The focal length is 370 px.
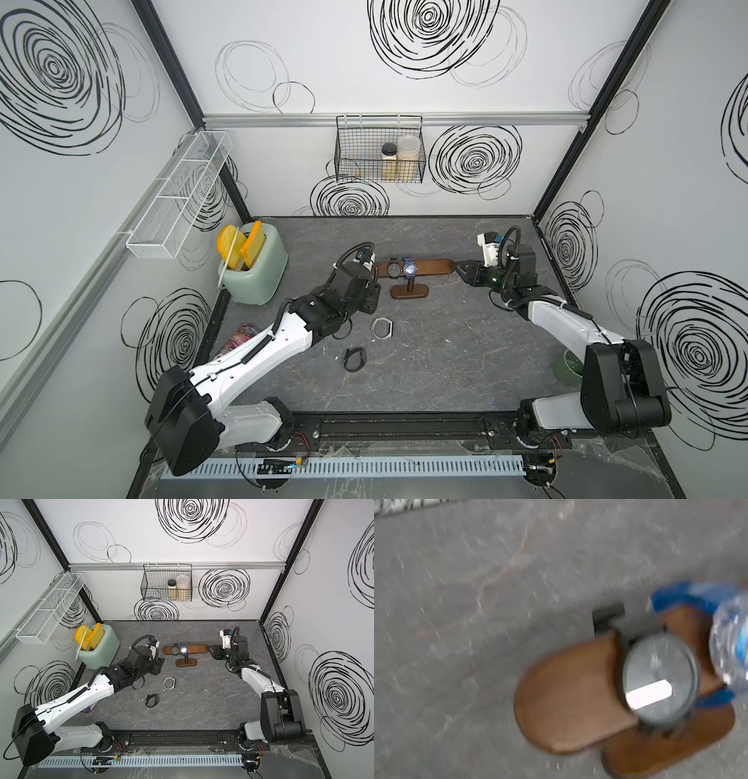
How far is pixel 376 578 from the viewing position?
0.42 meters

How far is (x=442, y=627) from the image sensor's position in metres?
0.39

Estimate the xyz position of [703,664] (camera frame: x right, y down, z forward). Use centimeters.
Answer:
(7.2, 1.3, 18.3)

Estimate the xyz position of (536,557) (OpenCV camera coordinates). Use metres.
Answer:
(-0.026, -0.081, 0.441)

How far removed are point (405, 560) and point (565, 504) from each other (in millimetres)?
196

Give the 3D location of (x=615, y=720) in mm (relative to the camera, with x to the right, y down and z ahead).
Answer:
(27, 38, 175)

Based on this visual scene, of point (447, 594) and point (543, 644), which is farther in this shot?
point (447, 594)

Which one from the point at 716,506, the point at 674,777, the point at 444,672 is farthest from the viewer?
the point at 716,506

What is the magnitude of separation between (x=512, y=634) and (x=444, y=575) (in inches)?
4.19

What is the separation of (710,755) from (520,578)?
261mm

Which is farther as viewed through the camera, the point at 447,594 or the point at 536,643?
the point at 447,594

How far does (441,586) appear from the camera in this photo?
16.42 inches

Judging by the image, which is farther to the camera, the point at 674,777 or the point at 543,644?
the point at 543,644

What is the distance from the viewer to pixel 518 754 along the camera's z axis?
31.0 cm

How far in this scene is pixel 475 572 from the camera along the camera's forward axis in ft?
1.40

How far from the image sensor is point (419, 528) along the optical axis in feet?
1.53

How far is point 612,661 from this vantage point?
0.597ft

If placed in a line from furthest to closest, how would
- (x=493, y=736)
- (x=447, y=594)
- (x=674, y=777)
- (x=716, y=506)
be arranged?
1. (x=716, y=506)
2. (x=447, y=594)
3. (x=493, y=736)
4. (x=674, y=777)

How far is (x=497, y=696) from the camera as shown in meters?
0.34

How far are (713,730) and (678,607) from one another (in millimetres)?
158

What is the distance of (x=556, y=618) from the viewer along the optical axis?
0.39 metres

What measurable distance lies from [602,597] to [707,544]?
0.15m

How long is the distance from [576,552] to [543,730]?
1.002 ft
